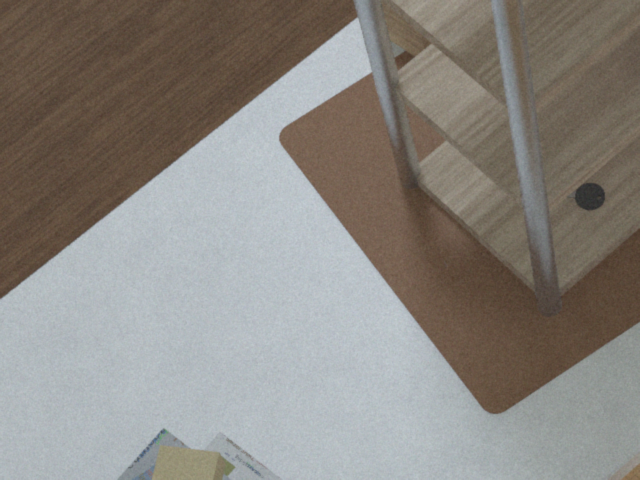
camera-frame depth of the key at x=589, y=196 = 1.77 m
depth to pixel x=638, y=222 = 1.75 m
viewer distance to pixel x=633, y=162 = 1.78 m
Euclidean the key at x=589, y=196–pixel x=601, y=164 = 0.15 m
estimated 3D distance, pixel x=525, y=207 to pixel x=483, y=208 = 0.21 m
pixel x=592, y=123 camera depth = 1.63 m
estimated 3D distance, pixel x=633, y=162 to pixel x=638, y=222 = 0.06 m
